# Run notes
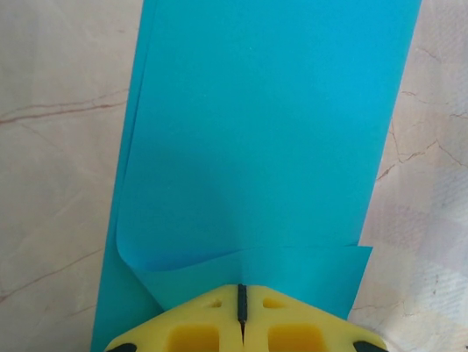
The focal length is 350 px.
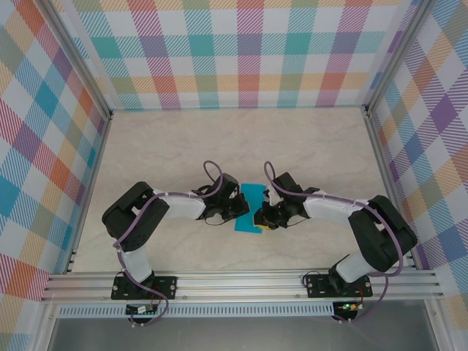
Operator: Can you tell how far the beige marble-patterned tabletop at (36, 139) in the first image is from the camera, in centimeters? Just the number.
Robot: 5.5
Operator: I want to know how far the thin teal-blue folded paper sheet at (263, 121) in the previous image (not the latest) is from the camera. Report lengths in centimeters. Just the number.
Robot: 8.6
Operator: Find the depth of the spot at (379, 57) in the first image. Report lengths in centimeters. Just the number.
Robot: 11.1
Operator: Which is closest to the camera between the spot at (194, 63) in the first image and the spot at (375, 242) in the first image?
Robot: spot at (194, 63) in the first image
